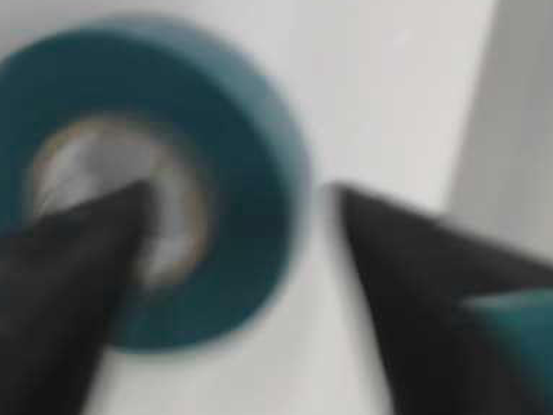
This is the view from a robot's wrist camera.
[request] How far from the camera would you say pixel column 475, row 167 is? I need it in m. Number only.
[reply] 0.206
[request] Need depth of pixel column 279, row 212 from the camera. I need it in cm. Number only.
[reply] 17.1
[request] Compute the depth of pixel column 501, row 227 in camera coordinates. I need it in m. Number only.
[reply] 0.209
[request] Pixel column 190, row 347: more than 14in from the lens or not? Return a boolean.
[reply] False
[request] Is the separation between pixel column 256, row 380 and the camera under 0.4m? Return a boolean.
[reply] True
